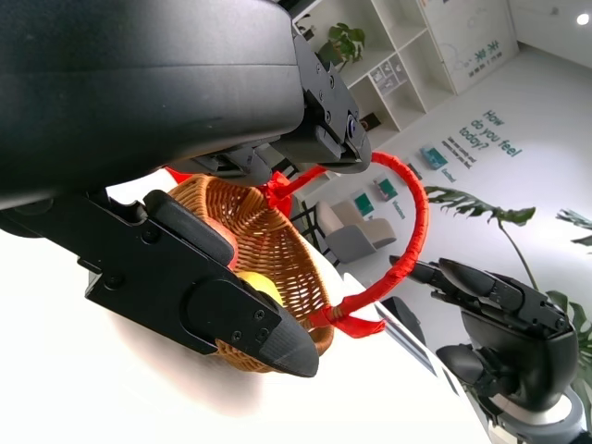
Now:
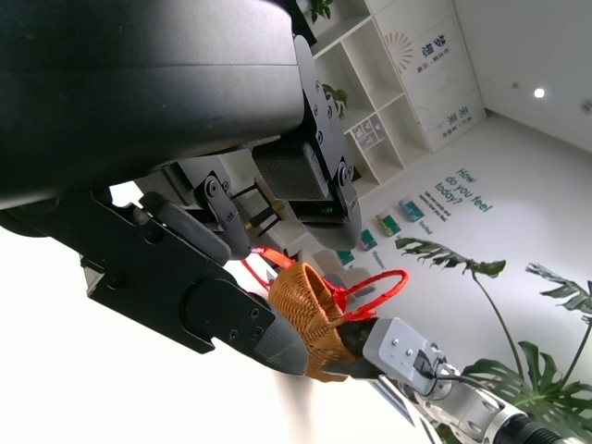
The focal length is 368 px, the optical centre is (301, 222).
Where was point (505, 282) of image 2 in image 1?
[533, 230]
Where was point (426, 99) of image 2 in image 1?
[452, 34]
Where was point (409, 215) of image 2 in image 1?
[431, 163]
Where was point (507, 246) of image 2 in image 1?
[536, 190]
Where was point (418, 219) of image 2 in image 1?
[441, 167]
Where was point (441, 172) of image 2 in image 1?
[466, 115]
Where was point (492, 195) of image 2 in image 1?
[521, 139]
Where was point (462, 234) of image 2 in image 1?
[487, 181]
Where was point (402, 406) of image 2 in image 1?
[423, 356]
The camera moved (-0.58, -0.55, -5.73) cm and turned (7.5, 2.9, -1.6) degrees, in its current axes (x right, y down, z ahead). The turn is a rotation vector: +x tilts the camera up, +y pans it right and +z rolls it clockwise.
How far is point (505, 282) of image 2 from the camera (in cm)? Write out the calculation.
Same point in image 1: (533, 230)
Lens distortion: small
Without the rotation = (533, 230) rotated by (-7.5, -2.9, 1.6) degrees = (509, 284)
Parallax in x = 509 - 505 = 4 px, too small to triangulate
Depth by eye ≈ 276.6 cm
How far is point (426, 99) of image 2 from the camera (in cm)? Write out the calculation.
Same point in image 1: (452, 34)
Lens distortion: small
Without the rotation = (452, 34) rotated by (-7.5, -2.9, 1.6) degrees = (427, 98)
Parallax in x = 427 - 426 = 1 px, too small to triangulate
Depth by eye ≈ 382.4 cm
